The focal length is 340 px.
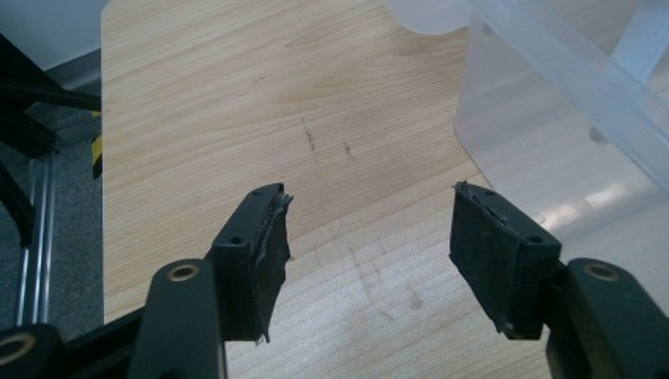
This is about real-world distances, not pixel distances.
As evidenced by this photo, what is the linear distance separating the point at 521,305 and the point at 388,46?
0.226 meters

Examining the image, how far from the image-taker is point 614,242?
0.409 feet

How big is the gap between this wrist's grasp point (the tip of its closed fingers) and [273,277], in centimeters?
4.0

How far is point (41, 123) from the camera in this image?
1173 mm

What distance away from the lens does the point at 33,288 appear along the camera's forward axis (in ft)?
3.003

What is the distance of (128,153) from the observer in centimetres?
25.2

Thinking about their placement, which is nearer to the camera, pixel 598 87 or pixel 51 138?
pixel 598 87

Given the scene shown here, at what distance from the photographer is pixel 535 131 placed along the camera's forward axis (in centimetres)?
13.9

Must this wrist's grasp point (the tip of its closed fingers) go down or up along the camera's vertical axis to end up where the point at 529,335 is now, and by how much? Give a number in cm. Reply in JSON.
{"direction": "down", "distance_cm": 2.7}

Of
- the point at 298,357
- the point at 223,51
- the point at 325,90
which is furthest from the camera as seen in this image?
the point at 223,51

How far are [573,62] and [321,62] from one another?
0.626 feet

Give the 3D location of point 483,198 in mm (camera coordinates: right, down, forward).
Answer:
(40, 3, 91)

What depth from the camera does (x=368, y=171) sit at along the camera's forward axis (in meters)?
0.210

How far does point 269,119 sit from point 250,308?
0.188 metres

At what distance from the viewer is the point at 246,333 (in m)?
0.076

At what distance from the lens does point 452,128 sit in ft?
0.703

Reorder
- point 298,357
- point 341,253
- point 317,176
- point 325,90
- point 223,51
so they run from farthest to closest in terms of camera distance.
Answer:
point 223,51
point 325,90
point 317,176
point 341,253
point 298,357

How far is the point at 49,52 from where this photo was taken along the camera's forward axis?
3.897 ft

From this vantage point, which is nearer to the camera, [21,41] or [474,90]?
[474,90]

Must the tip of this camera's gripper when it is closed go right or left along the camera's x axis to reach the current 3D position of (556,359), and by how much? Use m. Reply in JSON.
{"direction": "right", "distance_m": 0.034}

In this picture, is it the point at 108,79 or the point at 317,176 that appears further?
the point at 108,79

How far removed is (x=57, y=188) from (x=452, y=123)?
1.270m

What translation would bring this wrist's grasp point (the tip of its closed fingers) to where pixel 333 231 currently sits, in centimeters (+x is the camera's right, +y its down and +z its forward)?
(-1.1, 1.8, 8.3)

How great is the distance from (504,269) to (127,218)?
0.751 ft

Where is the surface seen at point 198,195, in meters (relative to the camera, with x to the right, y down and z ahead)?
(-0.089, 0.005, 0.224)

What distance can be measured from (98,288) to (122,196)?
2.764 feet

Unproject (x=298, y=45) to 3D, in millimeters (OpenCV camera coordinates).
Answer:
(-28, -115, 275)
